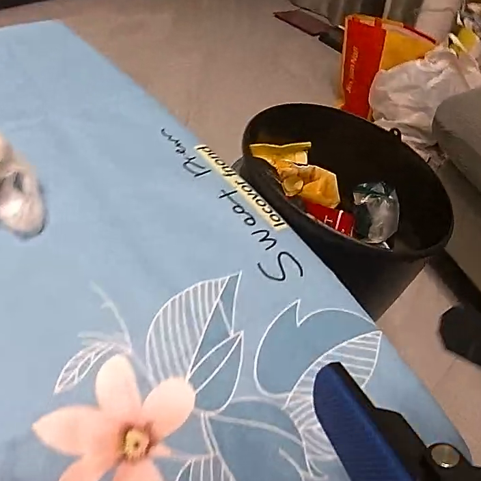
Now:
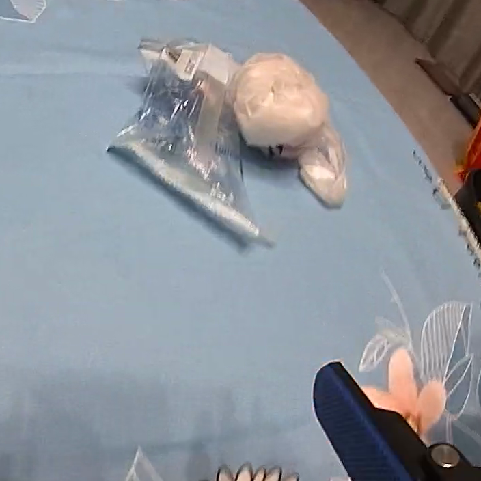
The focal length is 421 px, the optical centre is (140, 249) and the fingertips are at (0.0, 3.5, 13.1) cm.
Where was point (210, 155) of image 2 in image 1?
out of view
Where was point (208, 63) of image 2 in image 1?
out of view
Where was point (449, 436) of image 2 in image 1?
[209, 436]
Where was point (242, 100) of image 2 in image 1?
out of view
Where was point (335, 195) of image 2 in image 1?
[25, 224]
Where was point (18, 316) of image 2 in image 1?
out of view
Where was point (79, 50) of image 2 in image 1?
out of view
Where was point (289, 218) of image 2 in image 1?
out of view
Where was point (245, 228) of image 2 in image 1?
out of view
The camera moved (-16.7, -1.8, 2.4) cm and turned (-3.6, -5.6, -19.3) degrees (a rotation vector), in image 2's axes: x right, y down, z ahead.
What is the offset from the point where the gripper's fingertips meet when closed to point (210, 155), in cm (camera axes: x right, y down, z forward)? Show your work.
In image 1: out of view, so can't triangulate
Depth by eye ≈ 23.1 cm
Right of the camera ≈ 3.9 cm
Down from the camera ≈ -5.3 cm
Offset = (right, down, depth) − fingertips = (3.9, -5.3, 23.1) − (0.0, 3.5, 13.1) = (3.9, -8.8, 10.0) cm
If I closed now, would that point be between the fingertips? no
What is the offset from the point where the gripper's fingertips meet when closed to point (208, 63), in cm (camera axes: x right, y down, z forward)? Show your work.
In image 1: out of view, so can't triangulate
Depth by eye ≈ 25.3 cm
Right of the camera ≈ 4.4 cm
Down from the camera ≈ -12.1 cm
Offset = (right, down, depth) − fingertips = (4.4, -12.1, 25.3) − (0.0, 3.5, 13.1) = (4.4, -15.6, 12.2) cm
If I closed now, would that point be between the fingertips? no
